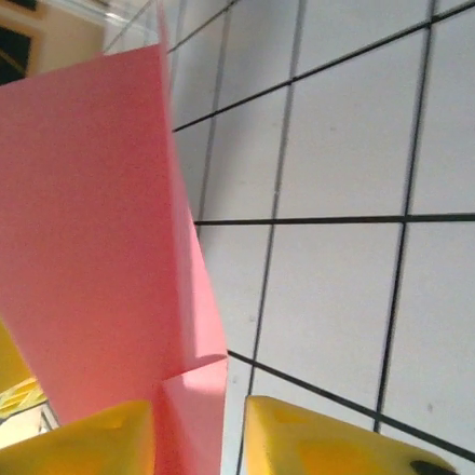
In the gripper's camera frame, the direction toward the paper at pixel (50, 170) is up.
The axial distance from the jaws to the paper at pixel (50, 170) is 4 cm.
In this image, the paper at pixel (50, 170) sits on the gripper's left.
